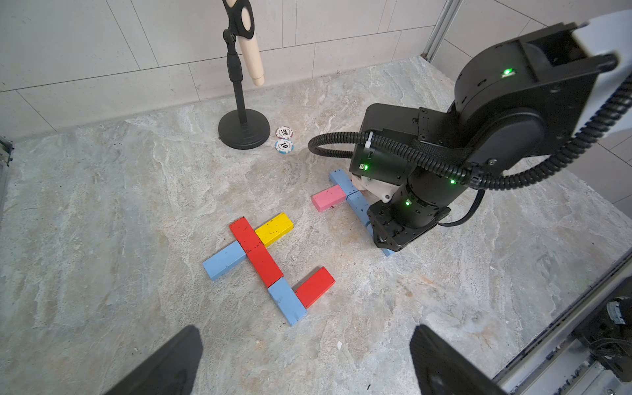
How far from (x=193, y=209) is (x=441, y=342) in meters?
0.409

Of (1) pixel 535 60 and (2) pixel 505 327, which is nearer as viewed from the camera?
(1) pixel 535 60

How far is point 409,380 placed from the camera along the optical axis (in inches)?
11.63

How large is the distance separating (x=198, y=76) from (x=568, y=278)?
2.802 feet

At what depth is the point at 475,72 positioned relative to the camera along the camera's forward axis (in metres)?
0.181

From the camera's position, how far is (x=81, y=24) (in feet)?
1.286

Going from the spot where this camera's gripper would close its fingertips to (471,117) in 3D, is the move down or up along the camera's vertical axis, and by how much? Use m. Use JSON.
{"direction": "up", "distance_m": 0.117}

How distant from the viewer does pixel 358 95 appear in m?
0.618

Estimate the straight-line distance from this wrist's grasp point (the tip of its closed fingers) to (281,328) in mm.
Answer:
248

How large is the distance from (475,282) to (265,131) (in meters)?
0.487

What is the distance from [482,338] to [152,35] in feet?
2.545

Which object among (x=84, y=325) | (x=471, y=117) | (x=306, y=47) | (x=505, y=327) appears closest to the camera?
(x=471, y=117)

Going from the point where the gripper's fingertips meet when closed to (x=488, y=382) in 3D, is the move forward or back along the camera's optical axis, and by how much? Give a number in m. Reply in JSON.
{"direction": "back", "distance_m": 0.033}

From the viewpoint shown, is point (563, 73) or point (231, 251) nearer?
point (563, 73)

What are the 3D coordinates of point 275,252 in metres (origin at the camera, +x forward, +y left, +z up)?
(0.369, 0.054, -0.073)

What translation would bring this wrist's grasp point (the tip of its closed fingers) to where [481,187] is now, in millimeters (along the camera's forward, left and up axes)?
(94, -150, 66)

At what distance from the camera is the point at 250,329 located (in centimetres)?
30.9

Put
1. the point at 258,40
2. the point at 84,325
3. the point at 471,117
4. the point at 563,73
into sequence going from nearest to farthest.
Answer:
the point at 563,73 → the point at 471,117 → the point at 84,325 → the point at 258,40

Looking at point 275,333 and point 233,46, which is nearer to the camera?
point 275,333

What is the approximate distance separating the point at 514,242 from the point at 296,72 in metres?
0.646

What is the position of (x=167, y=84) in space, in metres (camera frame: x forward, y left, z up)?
(0.518, 0.328, 0.269)

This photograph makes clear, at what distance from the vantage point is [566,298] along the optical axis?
37.4 centimetres

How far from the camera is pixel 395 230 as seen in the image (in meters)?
0.306

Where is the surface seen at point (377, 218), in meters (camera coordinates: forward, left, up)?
(0.316, -0.101, -0.016)

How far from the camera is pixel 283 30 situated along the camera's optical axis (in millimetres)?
544

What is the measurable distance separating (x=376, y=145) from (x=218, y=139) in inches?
15.25

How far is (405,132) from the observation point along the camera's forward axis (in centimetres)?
21.2
